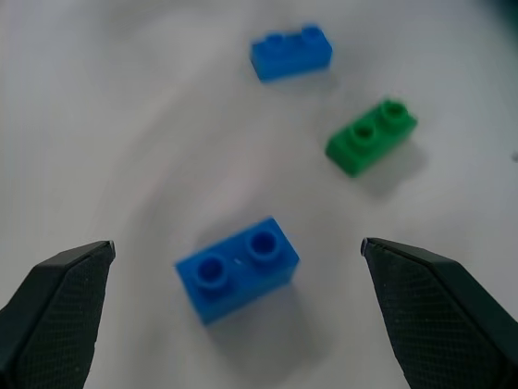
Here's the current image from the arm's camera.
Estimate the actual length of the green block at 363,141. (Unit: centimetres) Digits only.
3.5

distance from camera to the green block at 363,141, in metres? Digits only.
0.149

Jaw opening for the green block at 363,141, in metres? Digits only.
0.018

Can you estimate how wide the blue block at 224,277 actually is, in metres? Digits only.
0.022

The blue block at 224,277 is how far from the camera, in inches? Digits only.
4.4

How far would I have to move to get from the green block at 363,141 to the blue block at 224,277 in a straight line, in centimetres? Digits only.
8.5

